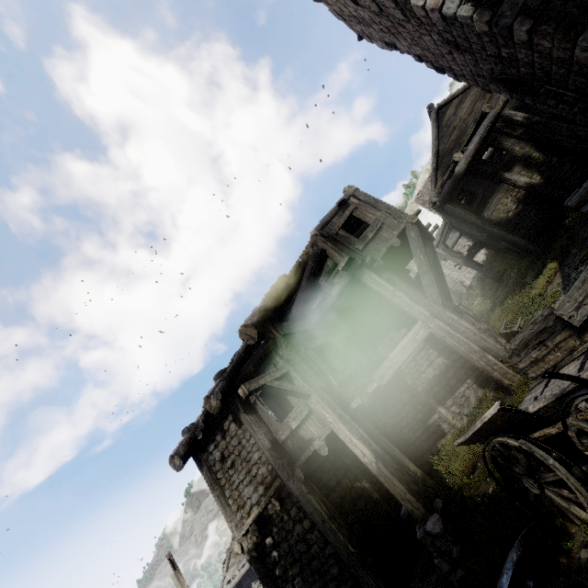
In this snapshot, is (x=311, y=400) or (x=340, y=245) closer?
(x=311, y=400)

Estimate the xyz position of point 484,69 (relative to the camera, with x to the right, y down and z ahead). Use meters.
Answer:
(5.94, -7.00, 9.16)

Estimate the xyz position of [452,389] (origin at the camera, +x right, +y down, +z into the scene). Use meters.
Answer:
(5.25, 3.15, 9.74)

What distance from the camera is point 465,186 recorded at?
16.5 metres

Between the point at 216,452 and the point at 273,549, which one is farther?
the point at 216,452

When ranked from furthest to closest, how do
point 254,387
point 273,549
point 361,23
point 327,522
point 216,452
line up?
point 361,23, point 216,452, point 273,549, point 327,522, point 254,387

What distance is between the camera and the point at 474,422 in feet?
26.5

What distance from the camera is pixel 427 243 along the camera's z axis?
549 inches

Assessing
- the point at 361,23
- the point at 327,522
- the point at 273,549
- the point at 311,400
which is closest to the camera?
the point at 311,400

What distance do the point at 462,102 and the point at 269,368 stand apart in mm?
18200

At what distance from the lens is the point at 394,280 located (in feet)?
35.3

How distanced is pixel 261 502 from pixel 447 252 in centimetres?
2458

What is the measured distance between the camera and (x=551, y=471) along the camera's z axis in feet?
11.6

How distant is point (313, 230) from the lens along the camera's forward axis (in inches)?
462

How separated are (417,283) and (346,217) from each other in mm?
4642

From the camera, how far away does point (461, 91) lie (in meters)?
16.2

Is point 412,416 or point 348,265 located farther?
point 412,416

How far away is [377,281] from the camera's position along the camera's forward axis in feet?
29.3

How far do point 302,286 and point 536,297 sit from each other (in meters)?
8.22

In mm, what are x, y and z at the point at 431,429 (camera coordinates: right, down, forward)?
(4708, 4645, 10078)

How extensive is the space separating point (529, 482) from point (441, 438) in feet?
23.6

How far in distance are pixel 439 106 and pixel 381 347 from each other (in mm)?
14777

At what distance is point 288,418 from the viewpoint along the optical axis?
24.7 feet
